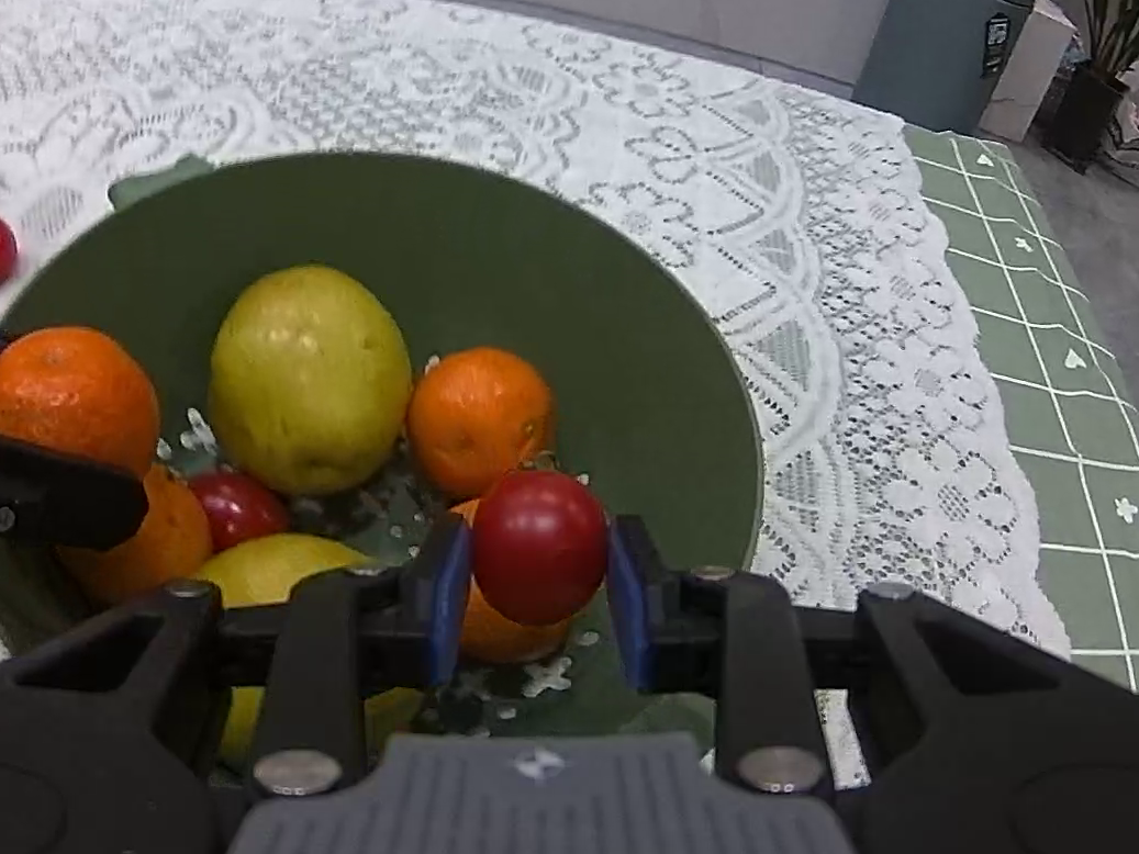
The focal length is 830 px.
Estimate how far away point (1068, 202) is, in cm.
143.2
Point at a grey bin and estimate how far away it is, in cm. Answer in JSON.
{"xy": [959, 3], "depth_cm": 116.5}
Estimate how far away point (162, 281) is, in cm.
23.4
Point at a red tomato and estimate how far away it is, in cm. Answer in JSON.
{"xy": [538, 524], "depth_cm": 14.0}
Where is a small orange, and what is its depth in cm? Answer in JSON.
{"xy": [483, 405], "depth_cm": 24.1}
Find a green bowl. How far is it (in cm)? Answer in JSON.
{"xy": [471, 257], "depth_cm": 26.3}
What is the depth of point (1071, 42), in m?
1.458
